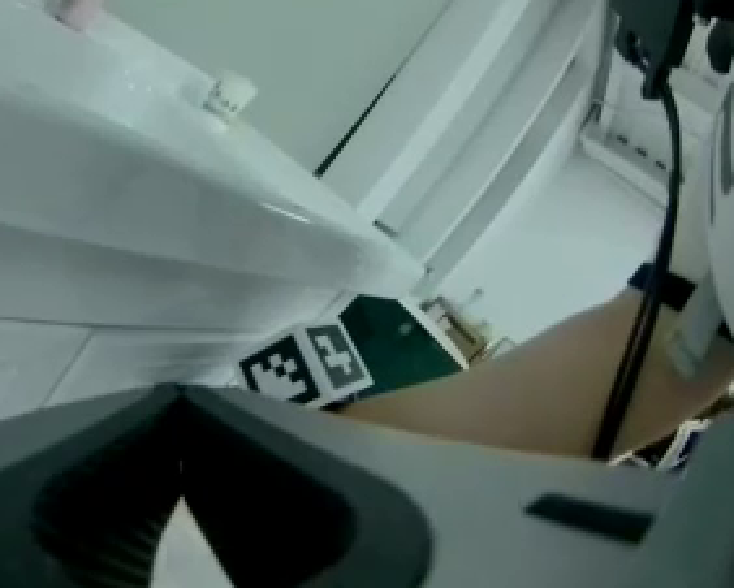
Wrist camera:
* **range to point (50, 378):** 228 mm
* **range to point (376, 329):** 1096 mm
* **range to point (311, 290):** 415 mm
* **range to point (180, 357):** 337 mm
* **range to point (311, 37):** 975 mm
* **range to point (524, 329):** 4165 mm
